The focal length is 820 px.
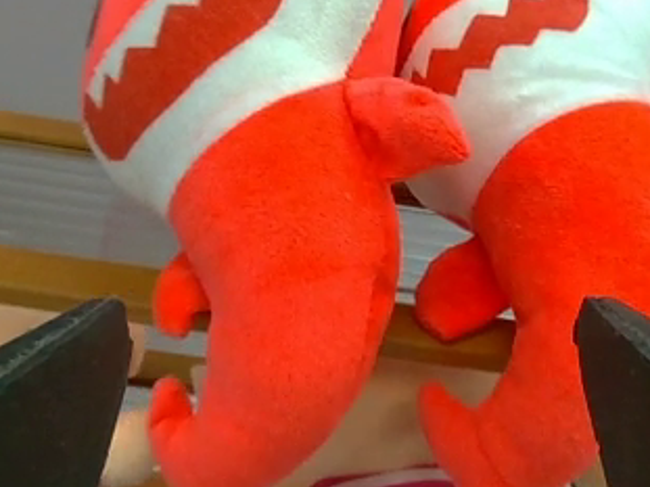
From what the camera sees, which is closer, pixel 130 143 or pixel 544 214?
pixel 544 214

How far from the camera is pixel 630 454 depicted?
0.119 meters

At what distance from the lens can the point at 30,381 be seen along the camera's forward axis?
0.371ft

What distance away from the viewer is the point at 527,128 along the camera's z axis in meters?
0.239

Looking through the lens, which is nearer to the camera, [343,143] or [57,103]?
[343,143]

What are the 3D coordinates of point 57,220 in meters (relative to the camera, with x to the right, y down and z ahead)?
(-0.116, -0.010, 0.364)

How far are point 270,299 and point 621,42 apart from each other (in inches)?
5.26

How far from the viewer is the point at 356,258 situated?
0.223 meters

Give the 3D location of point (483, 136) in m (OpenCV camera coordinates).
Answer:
(0.049, -0.033, 0.251)

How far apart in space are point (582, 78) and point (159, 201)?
133 millimetres

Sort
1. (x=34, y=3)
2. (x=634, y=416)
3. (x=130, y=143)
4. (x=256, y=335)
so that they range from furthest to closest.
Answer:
(x=34, y=3) → (x=130, y=143) → (x=256, y=335) → (x=634, y=416)

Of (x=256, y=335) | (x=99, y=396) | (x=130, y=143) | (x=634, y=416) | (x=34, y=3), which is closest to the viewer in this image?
(x=634, y=416)

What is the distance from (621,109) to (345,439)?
0.156 meters

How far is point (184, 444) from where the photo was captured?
0.240 metres

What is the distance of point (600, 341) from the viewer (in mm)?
134

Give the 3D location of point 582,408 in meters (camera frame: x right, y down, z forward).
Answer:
(0.071, 0.045, 0.221)

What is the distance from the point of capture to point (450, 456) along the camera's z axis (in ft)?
0.828

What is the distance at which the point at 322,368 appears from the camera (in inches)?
8.64

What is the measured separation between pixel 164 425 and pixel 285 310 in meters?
0.061

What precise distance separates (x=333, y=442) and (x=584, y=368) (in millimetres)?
175

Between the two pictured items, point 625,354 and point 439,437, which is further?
point 439,437

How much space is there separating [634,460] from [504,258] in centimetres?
13.5

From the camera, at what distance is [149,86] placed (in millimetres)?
244
